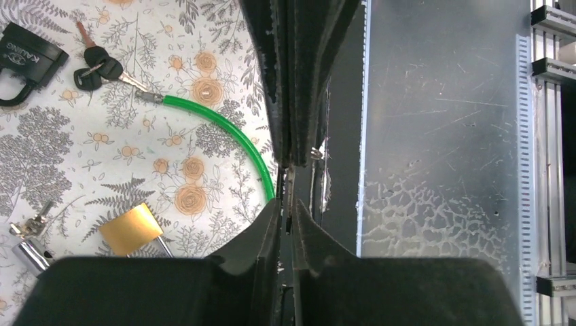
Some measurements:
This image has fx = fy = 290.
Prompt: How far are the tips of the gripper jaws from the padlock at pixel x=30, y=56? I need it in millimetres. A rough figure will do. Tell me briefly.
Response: About 359 mm straight-line.

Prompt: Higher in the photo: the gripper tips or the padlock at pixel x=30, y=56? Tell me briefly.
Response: In the photo, the padlock at pixel x=30, y=56 appears higher than the gripper tips.

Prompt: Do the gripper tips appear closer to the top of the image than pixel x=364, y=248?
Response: Yes.

